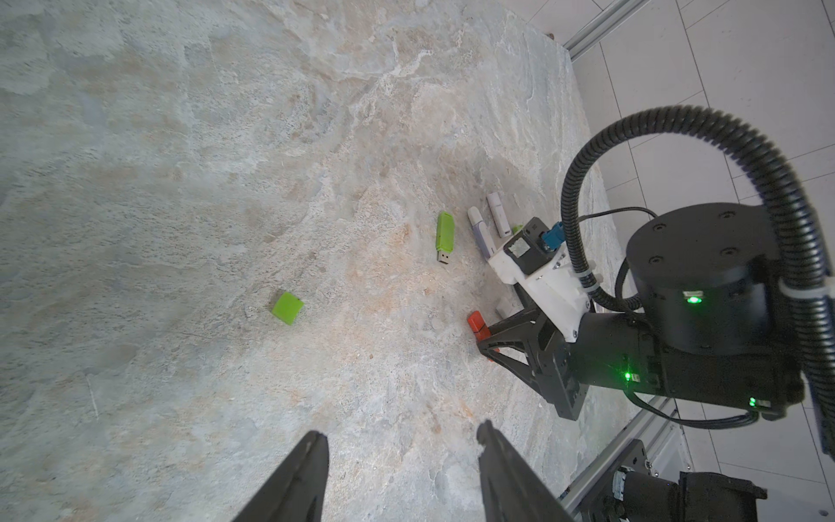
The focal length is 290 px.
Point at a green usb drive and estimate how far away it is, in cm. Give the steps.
Position in the image: (444, 232)
Opposite edges: (444, 263), (445, 211)
Span in pixels = √((445 - 444)² + (263 - 211)²) = 52 px
Real span ≈ 5.5 cm
Distance = focal length × real span / span in pixels = 290 × 5.5 / 52 = 30.7 cm
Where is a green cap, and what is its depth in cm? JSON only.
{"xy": [288, 306], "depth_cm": 21.0}
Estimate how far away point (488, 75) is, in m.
0.432
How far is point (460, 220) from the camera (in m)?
0.341
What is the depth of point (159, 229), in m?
0.182
